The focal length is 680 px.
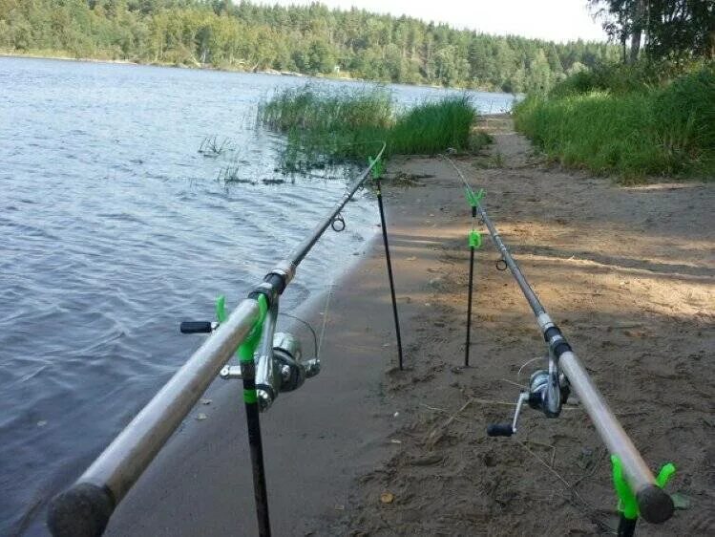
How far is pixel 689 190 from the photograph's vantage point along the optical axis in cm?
960

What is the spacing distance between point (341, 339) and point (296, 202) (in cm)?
758

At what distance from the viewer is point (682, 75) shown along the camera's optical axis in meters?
15.0

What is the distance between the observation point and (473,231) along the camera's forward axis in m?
3.85

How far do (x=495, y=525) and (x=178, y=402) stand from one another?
2.23 metres

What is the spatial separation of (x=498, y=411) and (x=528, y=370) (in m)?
0.63

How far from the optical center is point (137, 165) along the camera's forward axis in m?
15.4

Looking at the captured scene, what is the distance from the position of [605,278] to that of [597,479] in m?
3.59

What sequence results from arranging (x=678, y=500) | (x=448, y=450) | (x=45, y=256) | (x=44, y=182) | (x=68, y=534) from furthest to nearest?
1. (x=44, y=182)
2. (x=45, y=256)
3. (x=448, y=450)
4. (x=678, y=500)
5. (x=68, y=534)

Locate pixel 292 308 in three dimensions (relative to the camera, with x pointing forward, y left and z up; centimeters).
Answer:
(644, 61, -37)

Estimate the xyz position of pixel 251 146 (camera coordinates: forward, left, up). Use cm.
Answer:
(2001, 310, 356)

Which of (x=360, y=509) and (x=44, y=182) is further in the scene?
(x=44, y=182)

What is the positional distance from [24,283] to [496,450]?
17.6 ft

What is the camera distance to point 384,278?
6981mm

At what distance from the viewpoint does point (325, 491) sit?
3184 mm

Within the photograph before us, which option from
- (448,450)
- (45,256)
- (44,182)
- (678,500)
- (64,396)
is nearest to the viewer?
(678,500)

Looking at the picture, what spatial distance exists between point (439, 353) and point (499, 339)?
0.47 m

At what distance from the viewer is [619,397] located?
3.93 metres

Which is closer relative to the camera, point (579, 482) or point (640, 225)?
point (579, 482)

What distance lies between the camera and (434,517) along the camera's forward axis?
292 cm

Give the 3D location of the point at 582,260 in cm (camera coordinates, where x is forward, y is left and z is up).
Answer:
(712, -235, 8)

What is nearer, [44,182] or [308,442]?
[308,442]

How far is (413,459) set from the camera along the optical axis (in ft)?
11.2
